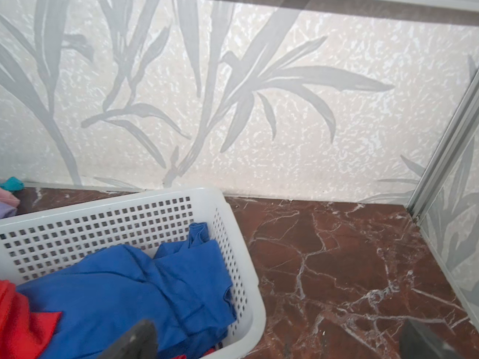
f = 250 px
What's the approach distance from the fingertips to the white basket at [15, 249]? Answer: Around 0.212 metres.
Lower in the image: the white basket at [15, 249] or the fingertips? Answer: The fingertips.
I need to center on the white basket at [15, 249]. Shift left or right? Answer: Left.
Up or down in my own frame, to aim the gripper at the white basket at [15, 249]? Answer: Down.
